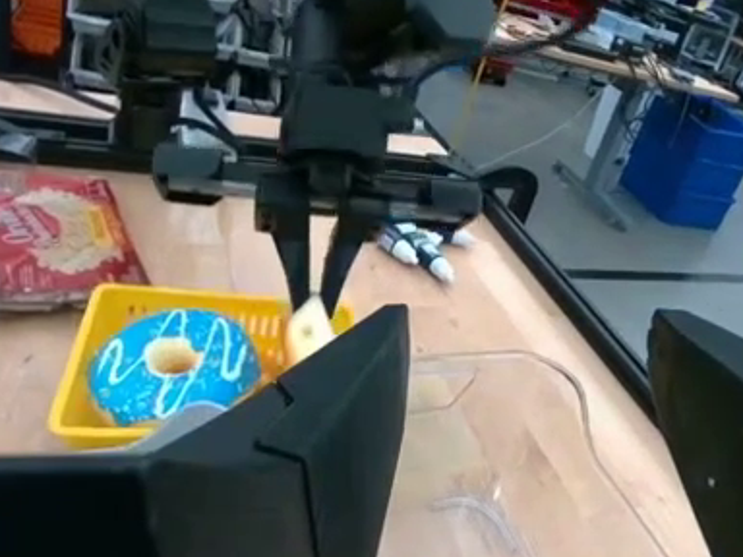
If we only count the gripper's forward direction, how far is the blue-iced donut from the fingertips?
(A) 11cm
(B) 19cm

B

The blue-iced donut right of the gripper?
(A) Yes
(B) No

B

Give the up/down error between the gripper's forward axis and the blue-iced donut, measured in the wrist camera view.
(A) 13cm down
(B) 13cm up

A

